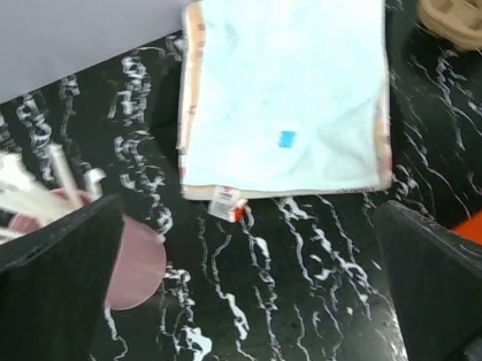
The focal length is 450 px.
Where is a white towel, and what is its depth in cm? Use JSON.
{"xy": [291, 82], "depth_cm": 55.6}
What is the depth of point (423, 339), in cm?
10.9
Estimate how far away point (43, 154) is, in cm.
61.3
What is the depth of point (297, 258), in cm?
52.6
